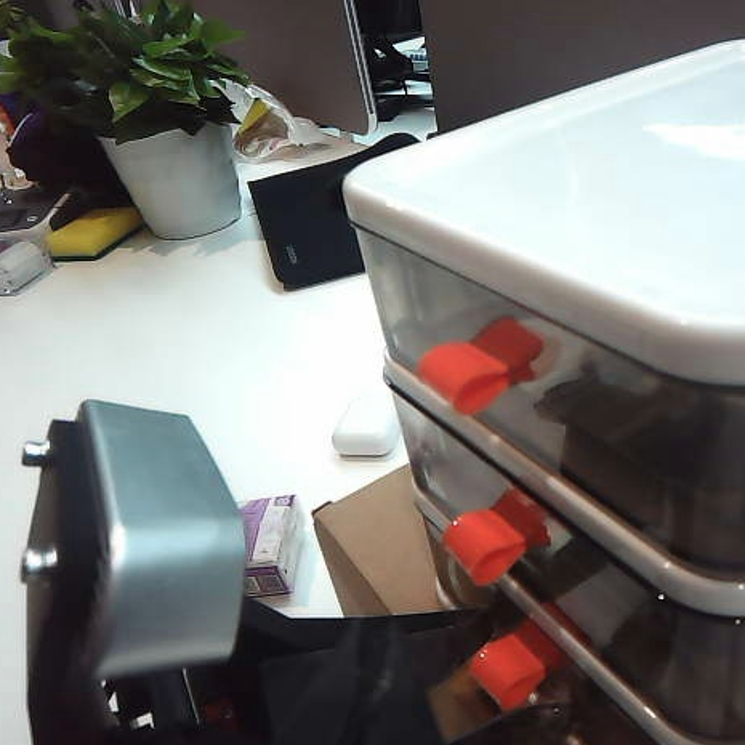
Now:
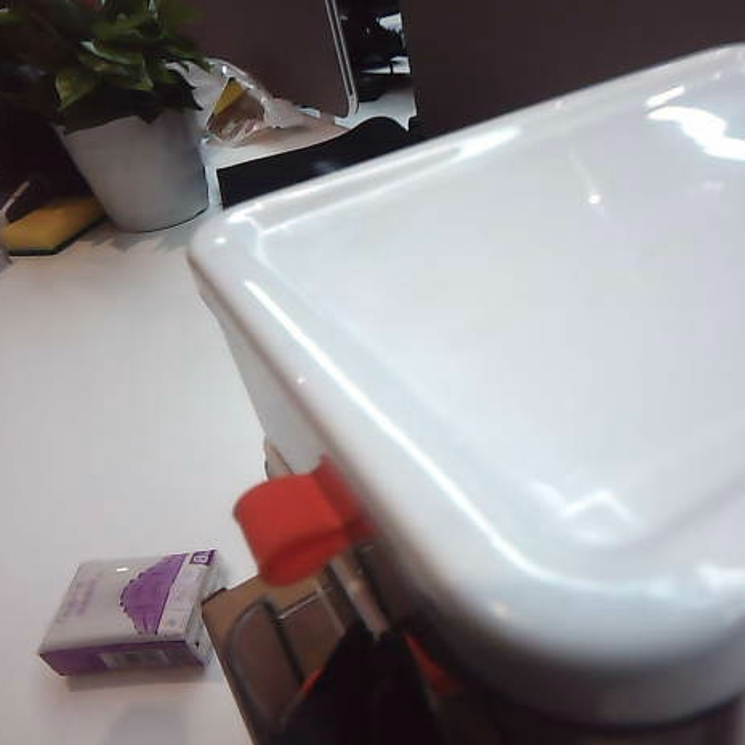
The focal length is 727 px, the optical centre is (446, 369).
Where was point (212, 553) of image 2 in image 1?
[292, 497]
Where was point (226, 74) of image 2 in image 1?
[251, 95]
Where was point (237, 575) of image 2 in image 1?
[310, 522]
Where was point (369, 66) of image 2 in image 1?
[383, 89]
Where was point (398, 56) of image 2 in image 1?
[410, 80]
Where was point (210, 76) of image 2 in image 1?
[237, 96]
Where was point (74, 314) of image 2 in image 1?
[125, 311]
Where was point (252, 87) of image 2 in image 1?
[276, 106]
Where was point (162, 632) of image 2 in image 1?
[257, 559]
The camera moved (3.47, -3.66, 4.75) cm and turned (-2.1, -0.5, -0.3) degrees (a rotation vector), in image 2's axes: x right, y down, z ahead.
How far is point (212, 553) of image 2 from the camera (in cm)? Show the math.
In image 1: (292, 497)
Lens distortion: small
With the camera's turn undone = (292, 497) rotated by (2.1, 0.5, 0.3) degrees = (299, 469)
Shift in x = 299 - 212 = 87 px
Pixels from centre = 299 - 446 = -147 px
Depth = (focal length · move right - pixels from centre · move ahead) / shift = (727 · 3.47 - (-147) · 4.75) / 87 = (2522.69 - (-698.25)) / 87 = 3220.94 / 87 = 37.0 cm
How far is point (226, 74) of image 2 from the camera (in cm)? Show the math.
In image 1: (251, 95)
Lens distortion: small
With the camera's turn undone = (251, 95) rotated by (2.1, 0.5, 0.3) degrees = (256, 64)
Shift in x = 256 - 226 = 30 px
Pixels from centre = 256 - 446 = -190 px
Depth = (focal length · move right - pixels from centre · move ahead) / shift = (727 · 3.47 - (-190) · 4.75) / 30 = (2522.69 - (-902.5)) / 30 = 3425.19 / 30 = 114.2 cm
